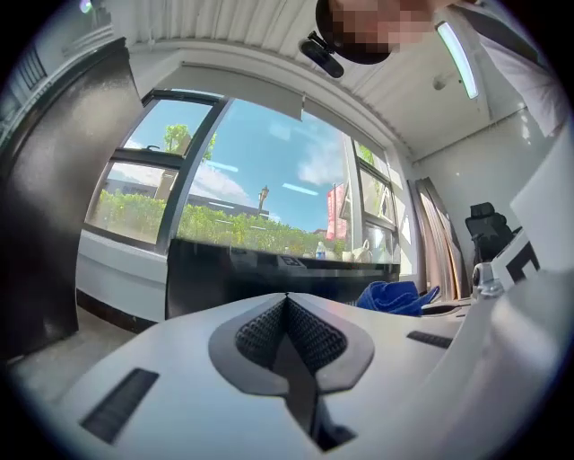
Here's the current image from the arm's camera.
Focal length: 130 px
(1) What's the depth to point 398,225?
(a) 1.8 m
(b) 0.9 m
Solution: (a)
(2) Distance of point 264,125 from camera < 0.72 m?
(a) No
(b) Yes
Solution: (a)
(3) depth of point 274,207
(a) 0.8 m
(b) 1.7 m
(c) 1.1 m
(d) 2.5 m
Solution: (c)
(4) How far does point 295,178 lie from the point of view of this shot?
(a) 1.3 m
(b) 4.5 m
(c) 2.4 m
(d) 8.3 m
Solution: (a)
(5) Compared to point 282,252, how much farther from the lens is point 313,190?
Solution: 0.3 m.
(6) How far does the camera sit from point 309,181?
(a) 2.6 m
(b) 1.4 m
(c) 0.7 m
Solution: (b)
(7) What is the true 3D distance from point 398,225 to point 295,178?
(a) 1.8 m
(b) 0.5 m
(c) 1.0 m
(d) 0.3 m
Solution: (a)
